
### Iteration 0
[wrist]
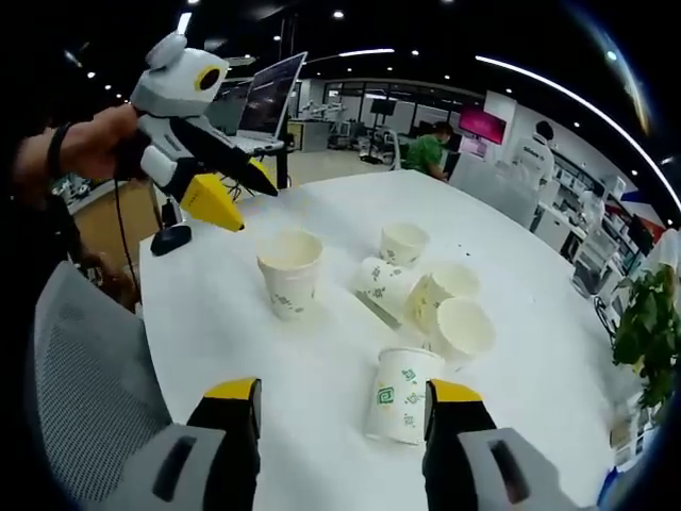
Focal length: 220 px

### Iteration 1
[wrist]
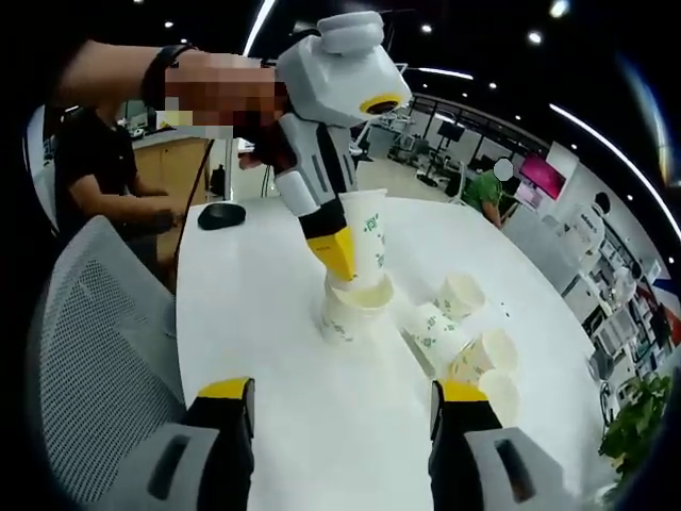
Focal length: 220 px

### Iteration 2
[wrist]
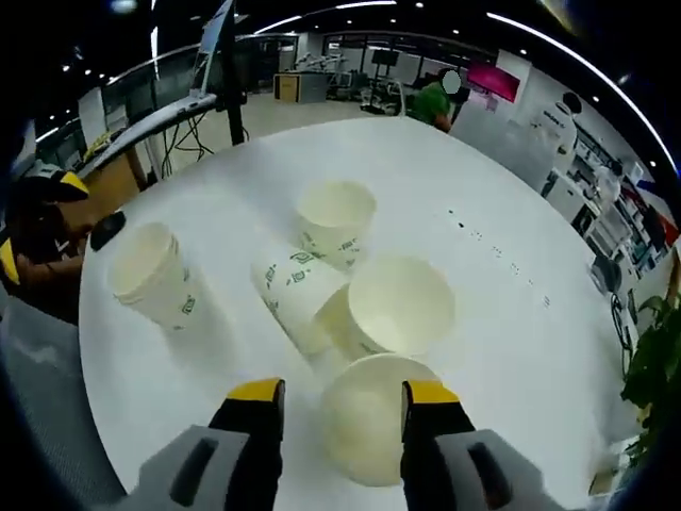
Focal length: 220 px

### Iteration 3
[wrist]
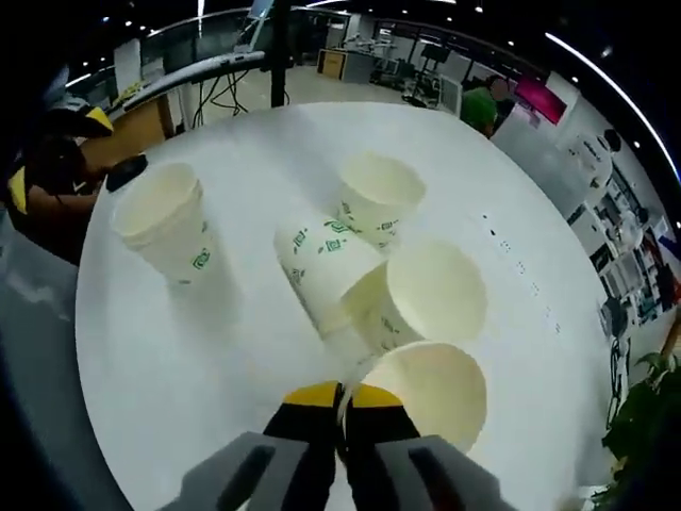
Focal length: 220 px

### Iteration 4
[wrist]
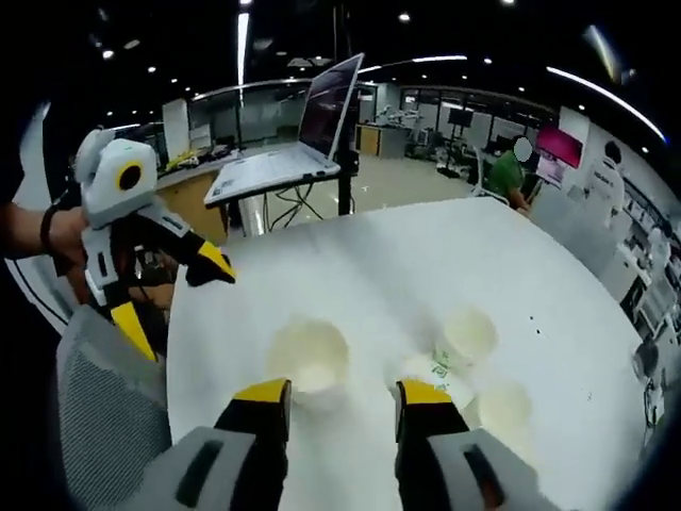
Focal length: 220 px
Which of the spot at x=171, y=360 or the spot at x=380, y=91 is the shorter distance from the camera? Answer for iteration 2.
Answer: The spot at x=171, y=360
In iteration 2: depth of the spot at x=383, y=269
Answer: 14.6 centimeters
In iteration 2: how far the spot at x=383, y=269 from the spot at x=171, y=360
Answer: 21.7 centimeters
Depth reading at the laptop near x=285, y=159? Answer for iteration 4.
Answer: 48.6 centimeters
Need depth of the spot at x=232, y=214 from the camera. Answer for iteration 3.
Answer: 22.8 centimeters
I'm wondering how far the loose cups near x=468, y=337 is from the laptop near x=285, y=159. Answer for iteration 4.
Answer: 52.0 centimeters
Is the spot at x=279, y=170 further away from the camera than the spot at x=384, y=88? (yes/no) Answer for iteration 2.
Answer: No
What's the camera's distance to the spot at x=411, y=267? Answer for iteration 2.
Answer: 15.0 centimeters
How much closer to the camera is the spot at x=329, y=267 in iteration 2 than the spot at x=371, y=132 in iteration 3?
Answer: 22.8 centimeters
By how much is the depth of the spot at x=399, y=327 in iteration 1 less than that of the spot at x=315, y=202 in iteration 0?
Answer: 24.4 centimeters
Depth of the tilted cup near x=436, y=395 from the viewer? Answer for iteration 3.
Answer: 11.9 centimeters
